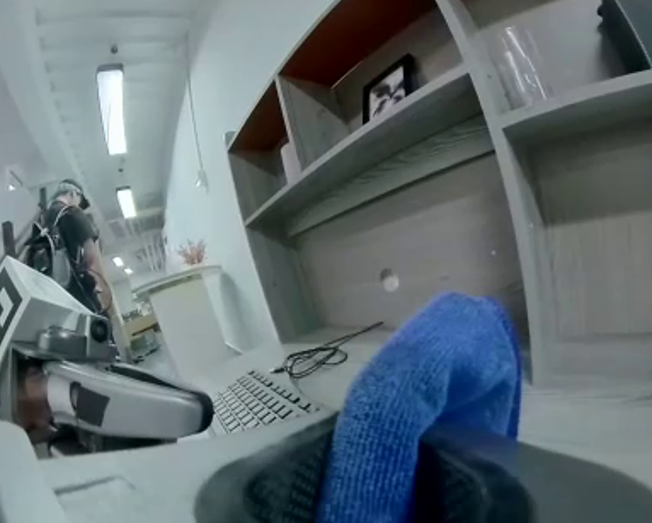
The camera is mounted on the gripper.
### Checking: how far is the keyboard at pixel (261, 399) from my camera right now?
0.346 metres

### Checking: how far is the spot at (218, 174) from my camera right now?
1.370 metres

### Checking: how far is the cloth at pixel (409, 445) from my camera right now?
0.063 metres

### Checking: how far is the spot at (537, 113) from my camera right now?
0.159 metres

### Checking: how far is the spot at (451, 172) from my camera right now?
0.362 metres

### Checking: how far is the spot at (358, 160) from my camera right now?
0.412 metres

